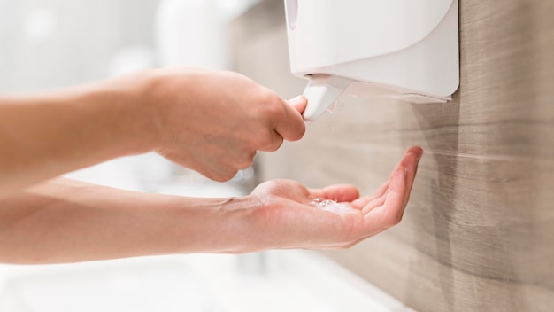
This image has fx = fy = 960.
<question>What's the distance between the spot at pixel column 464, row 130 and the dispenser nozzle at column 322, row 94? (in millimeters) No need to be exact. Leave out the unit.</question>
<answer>124</answer>
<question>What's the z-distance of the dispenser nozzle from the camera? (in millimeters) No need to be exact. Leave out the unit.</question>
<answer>773</answer>
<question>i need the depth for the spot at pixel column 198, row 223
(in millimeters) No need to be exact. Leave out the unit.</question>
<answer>807</answer>
